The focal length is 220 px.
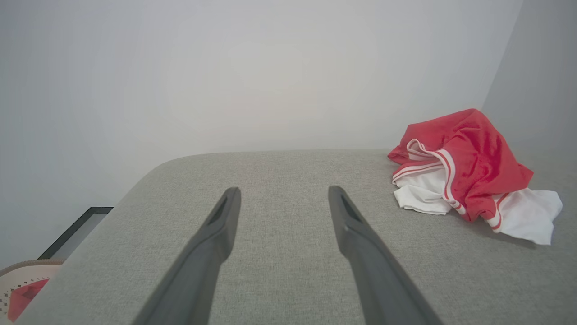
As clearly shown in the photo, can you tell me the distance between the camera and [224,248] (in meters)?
0.08

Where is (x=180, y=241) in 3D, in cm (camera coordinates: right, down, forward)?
(-13.1, 10.9, 27.6)

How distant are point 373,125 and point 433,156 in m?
0.40

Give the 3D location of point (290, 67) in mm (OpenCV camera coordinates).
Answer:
(12, -238, 602)

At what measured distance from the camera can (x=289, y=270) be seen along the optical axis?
0.23 m

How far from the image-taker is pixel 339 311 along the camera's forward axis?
0.644ft

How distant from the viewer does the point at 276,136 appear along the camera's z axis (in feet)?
2.34

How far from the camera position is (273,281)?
0.729 feet

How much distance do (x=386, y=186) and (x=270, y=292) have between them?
22.3 centimetres

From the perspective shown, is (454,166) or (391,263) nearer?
(391,263)

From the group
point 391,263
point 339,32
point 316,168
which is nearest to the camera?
point 391,263

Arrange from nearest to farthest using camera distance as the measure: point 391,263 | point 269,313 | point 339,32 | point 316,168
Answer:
point 391,263
point 269,313
point 316,168
point 339,32

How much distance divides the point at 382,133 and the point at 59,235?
1274mm

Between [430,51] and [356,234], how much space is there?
68.4cm

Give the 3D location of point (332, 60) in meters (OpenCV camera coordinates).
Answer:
(0.126, -0.252, 0.590)

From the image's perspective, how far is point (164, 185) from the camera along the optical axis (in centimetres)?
40.0

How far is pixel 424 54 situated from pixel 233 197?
2.248 ft

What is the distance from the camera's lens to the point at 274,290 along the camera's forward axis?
21.5 cm

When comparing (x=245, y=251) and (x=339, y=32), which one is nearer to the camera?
(x=245, y=251)

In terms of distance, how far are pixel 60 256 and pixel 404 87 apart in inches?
52.04

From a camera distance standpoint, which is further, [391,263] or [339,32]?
[339,32]

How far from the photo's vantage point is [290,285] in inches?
8.59

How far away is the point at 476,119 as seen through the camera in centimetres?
30.4
